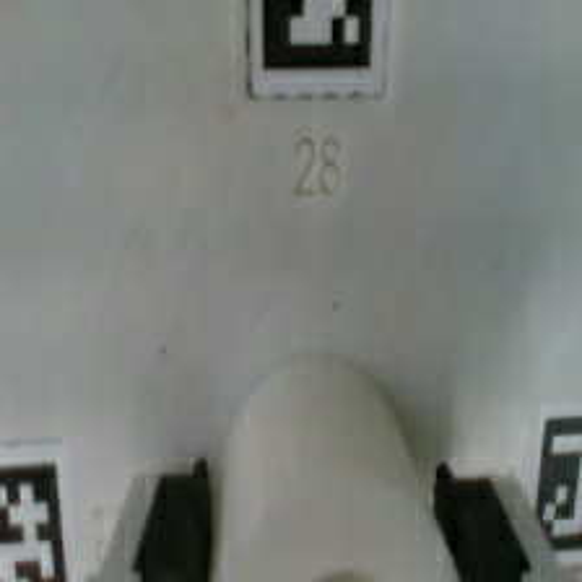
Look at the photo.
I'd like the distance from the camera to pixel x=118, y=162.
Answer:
About 0.081 metres
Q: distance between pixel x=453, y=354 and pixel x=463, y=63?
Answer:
About 0.035 metres
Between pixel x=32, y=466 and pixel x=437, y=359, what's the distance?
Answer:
About 0.090 metres
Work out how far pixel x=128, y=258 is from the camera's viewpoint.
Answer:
About 0.084 metres
